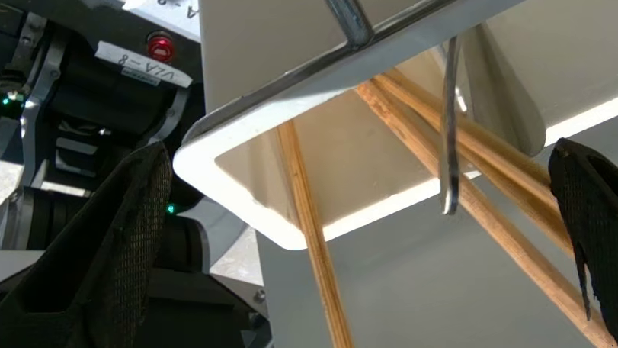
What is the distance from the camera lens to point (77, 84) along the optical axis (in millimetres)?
582

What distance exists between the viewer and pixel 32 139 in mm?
604

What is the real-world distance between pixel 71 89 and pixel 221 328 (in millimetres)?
355

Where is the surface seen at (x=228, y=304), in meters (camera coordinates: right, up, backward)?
(-0.067, -0.111, -0.419)

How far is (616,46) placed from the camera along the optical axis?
160mm

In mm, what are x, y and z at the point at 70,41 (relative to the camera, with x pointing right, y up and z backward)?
(-268, 149, -567)

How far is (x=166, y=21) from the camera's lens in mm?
499

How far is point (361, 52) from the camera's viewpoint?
0.13m

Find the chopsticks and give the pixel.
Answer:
[320, 272]

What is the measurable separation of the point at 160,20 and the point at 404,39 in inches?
16.90

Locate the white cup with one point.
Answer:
(320, 19)

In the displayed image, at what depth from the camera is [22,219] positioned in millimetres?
401

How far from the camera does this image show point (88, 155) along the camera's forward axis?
0.66 metres

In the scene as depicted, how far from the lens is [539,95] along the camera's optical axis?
16.8 cm
